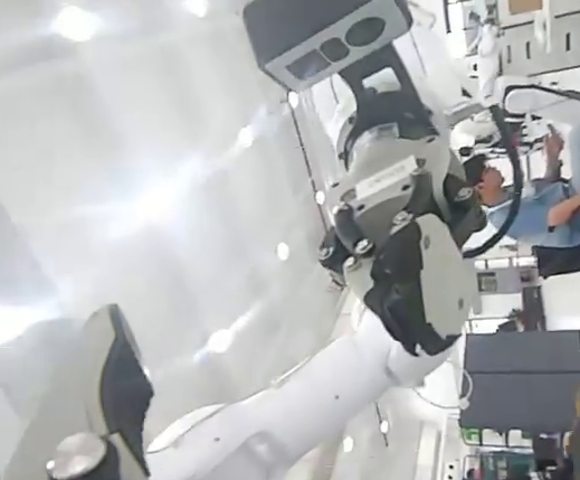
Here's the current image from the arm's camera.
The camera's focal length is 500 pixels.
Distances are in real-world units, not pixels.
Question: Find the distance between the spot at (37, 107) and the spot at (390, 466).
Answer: 4.99 m.

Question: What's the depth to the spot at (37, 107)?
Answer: 4.80 m.

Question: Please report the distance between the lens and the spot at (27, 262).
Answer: 4.57 m.

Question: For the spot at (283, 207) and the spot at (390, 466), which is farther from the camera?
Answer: The spot at (283, 207).

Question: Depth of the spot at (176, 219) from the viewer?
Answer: 5.81 m.

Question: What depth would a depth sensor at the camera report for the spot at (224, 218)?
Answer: 6.31 m.

